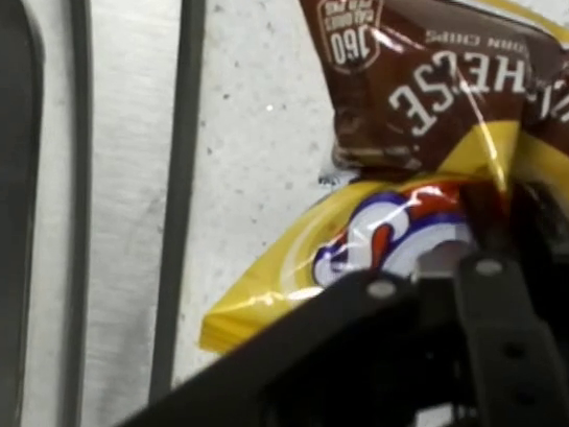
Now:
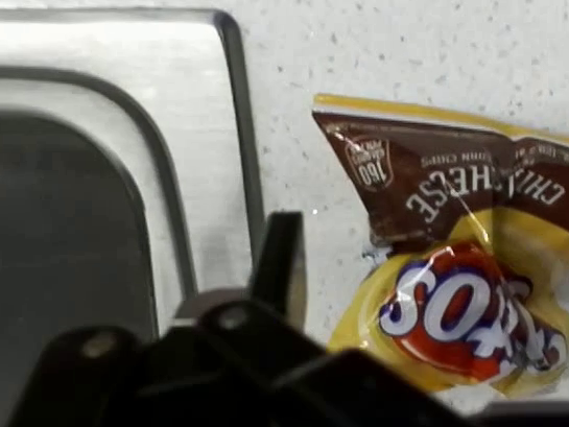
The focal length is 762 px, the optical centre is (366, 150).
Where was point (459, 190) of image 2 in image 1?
[475, 85]
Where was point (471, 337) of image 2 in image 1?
hidden
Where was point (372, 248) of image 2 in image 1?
[333, 172]
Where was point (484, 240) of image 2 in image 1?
[495, 171]
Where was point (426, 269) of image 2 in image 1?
[400, 210]
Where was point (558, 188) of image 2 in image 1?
out of view
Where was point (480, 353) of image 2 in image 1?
hidden
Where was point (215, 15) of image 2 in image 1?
out of view
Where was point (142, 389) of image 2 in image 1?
on the gripper
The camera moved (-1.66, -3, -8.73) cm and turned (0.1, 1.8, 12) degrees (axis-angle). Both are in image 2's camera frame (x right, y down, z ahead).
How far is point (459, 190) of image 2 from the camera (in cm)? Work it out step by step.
Match in image 1: (475, 85)
Lens distortion: small
With the camera's turn undone = (475, 85) rotated by (-0.1, -1.8, -12) degrees = (435, 68)
Shift in y = 68 - 190 = -122 px
Pixels from centre = 68 - 150 = -82 px
Depth = (focal length · move down - pixels from centre · move ahead) / shift = (762 · (-3) - (-82) · (-8.73)) / (-122) = (-2286 - 715.86) / (-122) = -3001.86 / (-122) = 24.6 cm
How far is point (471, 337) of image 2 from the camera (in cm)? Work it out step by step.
Match in image 1: hidden, so can't triangulate
Depth by eye ≈ 26.3 cm
